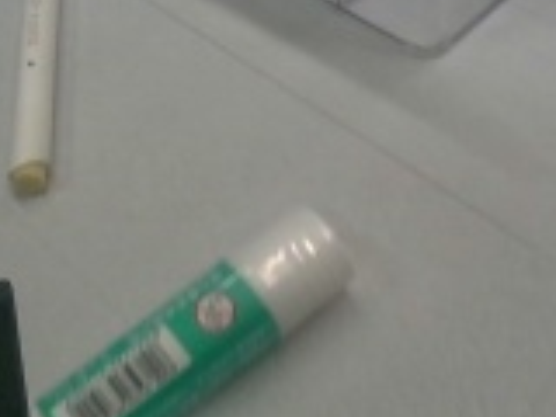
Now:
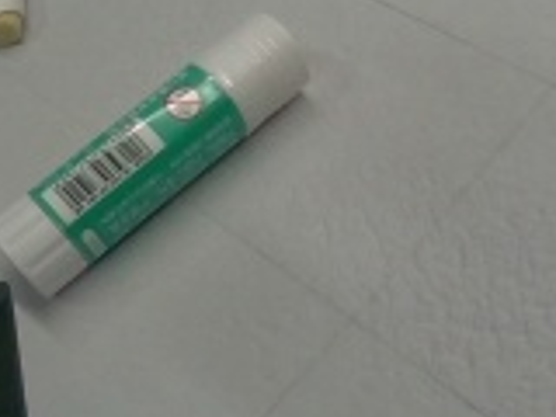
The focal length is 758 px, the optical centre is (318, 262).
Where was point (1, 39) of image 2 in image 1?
[23, 189]
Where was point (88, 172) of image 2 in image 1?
[104, 388]
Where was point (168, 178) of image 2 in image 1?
[192, 394]
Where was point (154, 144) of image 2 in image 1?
[179, 358]
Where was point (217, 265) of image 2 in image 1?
out of view
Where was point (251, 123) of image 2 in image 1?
[288, 326]
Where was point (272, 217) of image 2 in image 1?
out of view
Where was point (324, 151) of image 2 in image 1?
[365, 360]
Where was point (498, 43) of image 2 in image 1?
out of view
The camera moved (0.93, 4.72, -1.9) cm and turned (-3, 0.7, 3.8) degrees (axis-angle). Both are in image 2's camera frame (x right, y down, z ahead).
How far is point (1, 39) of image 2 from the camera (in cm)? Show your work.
In image 1: (23, 189)
Lens distortion: small
Corrected for the turn = (23, 189) rotated by (3, -0.7, -3.8) degrees = (5, 169)
Disparity in y = 169 - 39 = 130 px
Pixels from centre = 169 - 262 = -93 px
Depth = (focal length · move down - pixels from centre · move ahead) / disparity = (758 · 4.72 - (-93) · (-1.9)) / 130 = (3577.76 - 176.7) / 130 = 3401.06 / 130 = 26.2 cm
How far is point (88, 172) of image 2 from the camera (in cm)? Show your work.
In image 1: (104, 388)
Lens distortion: small
Corrected for the turn = (104, 388) rotated by (3, -0.7, -3.8) degrees = (103, 362)
Disparity in y = 362 - 172 = 190 px
Pixels from centre = 362 - 262 = 100 px
Depth = (focal length · move down - pixels from centre · move ahead) / disparity = (758 · 4.72 - 100 · (-1.9)) / 190 = (3577.76 - (-190)) / 190 = 3767.76 / 190 = 19.8 cm
